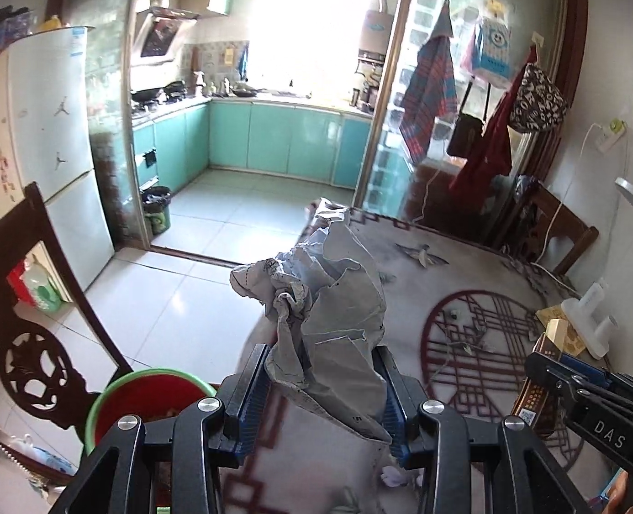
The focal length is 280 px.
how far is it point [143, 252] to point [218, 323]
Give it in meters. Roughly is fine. 0.81 m.
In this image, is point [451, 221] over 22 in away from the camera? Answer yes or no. Yes.
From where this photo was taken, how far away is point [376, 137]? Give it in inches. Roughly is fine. 42 in.
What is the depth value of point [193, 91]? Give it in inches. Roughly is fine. 88 in.
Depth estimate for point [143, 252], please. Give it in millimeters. 1591 mm.
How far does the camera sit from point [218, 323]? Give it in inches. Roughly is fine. 50 in.
